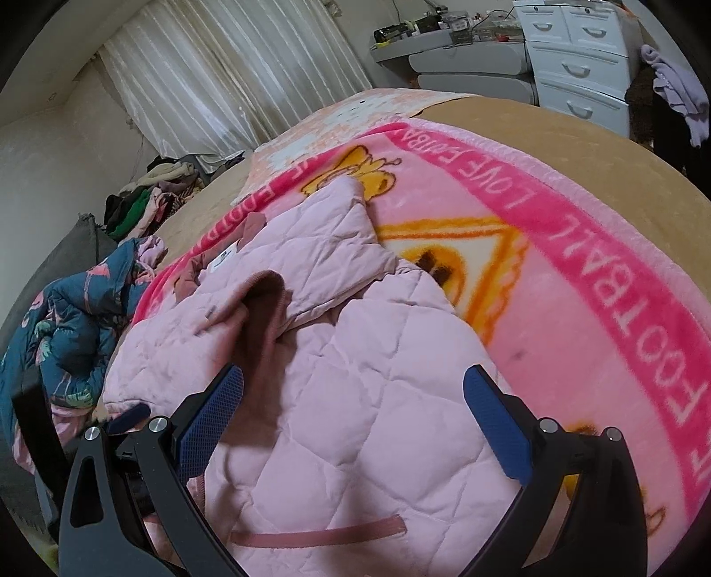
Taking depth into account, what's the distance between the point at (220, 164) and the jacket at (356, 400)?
105.8 inches
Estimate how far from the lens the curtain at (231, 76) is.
66.9 inches
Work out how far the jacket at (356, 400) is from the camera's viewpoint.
7.1 inches
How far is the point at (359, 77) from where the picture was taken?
80.3 inches
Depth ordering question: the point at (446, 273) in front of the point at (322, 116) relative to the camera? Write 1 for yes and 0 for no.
1
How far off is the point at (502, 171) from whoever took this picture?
11.7 inches
